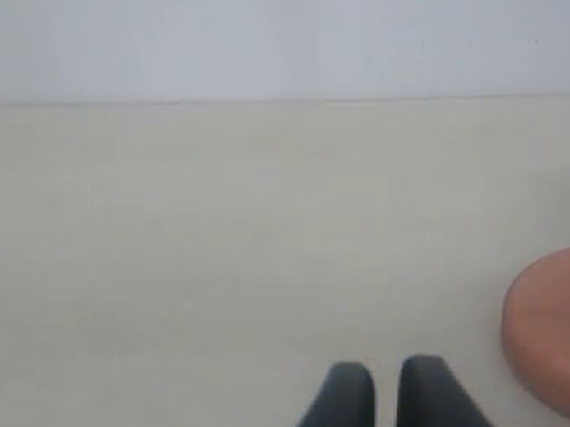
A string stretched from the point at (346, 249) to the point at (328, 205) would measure 0.054 m.
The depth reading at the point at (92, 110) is 0.691 m.
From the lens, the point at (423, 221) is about 0.511 m away.
